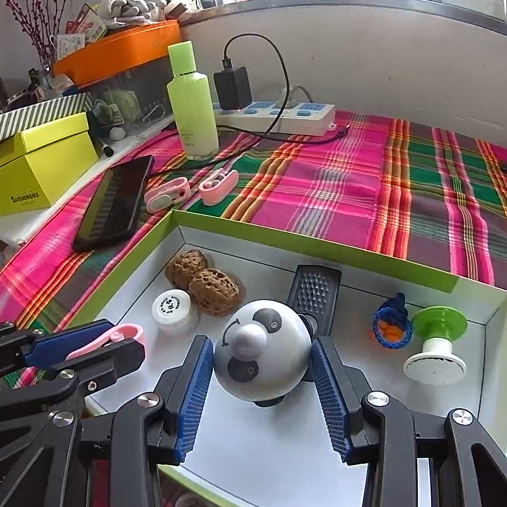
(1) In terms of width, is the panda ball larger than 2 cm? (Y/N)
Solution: Y
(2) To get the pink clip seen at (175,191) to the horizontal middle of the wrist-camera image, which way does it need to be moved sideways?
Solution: right
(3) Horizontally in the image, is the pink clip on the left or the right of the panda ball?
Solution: left
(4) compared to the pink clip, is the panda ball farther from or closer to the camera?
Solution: closer
